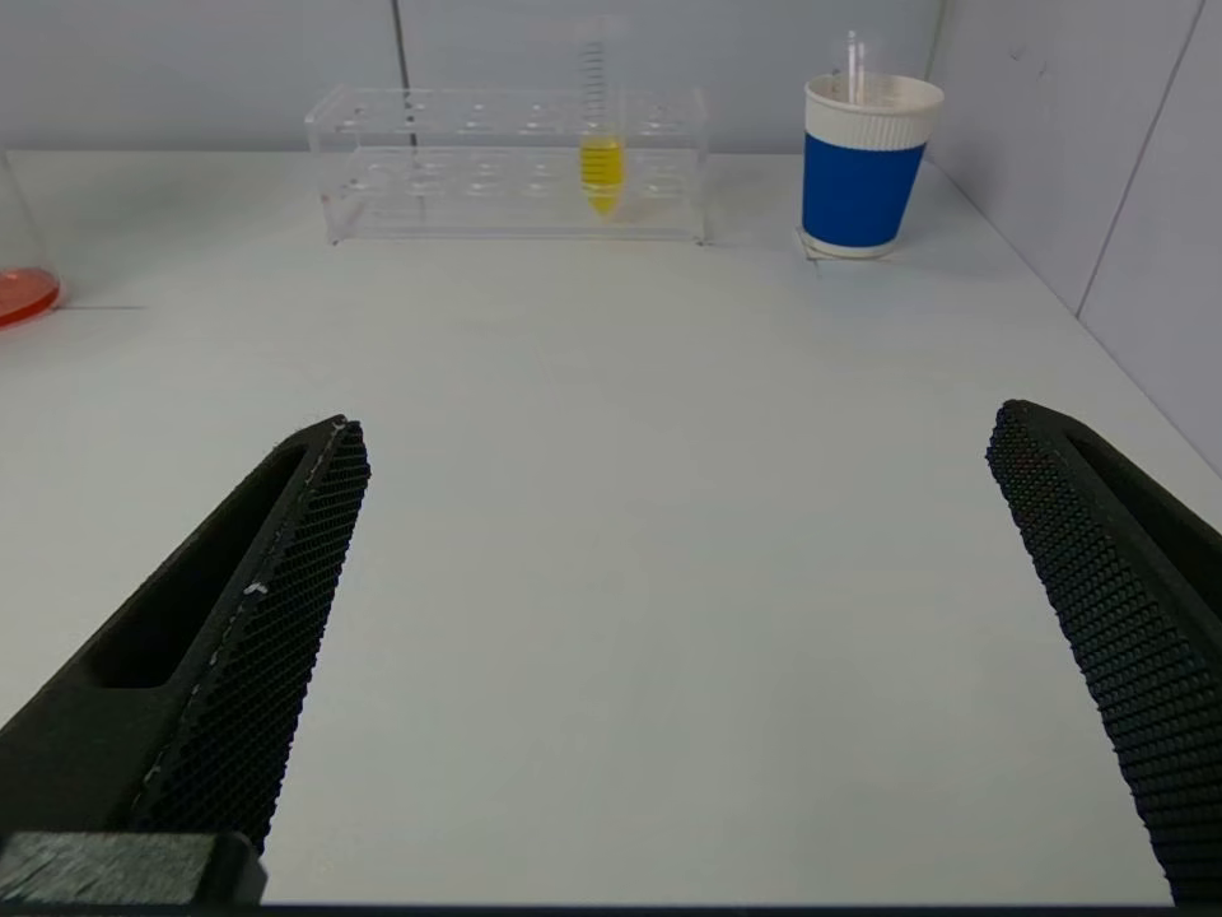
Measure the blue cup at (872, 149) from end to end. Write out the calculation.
Real size ~ 10.7 cm
Opposite edges: (869, 256), (875, 75)
Size in pixels = sqrt((875 - 869)**2 + (256 - 75)**2) = 181 px
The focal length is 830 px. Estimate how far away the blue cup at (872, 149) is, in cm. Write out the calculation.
Depth = focal length * real size / size in pixels = 830 * 10.7 / 181 = 49.1 cm
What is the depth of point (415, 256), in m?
0.502
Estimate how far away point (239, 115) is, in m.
0.651
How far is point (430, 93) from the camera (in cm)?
63.5
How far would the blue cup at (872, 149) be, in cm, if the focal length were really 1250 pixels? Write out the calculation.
Depth = focal length * real size / size in pixels = 1250 * 10.7 / 181 = 73.9 cm
